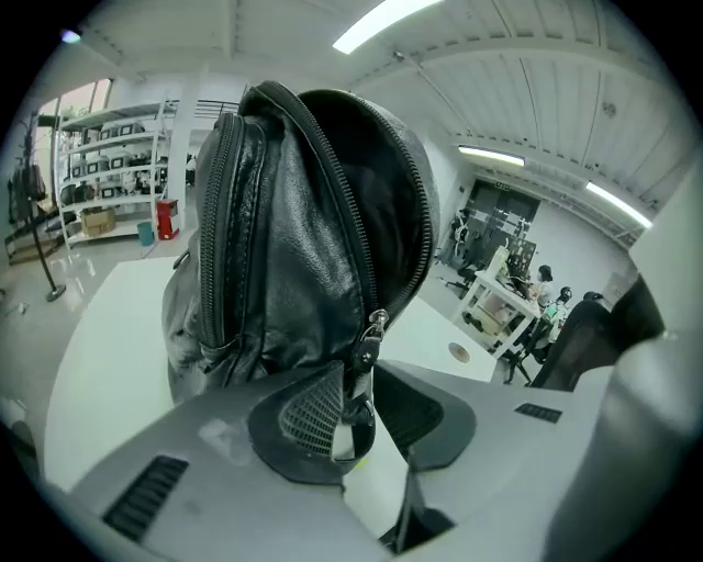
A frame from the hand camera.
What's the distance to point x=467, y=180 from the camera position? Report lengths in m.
Approximately 3.47 m
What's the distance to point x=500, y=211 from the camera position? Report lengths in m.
Approximately 3.25 m
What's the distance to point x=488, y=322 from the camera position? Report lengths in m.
Approximately 1.83 m
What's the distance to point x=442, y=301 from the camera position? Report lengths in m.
Approximately 2.30 m
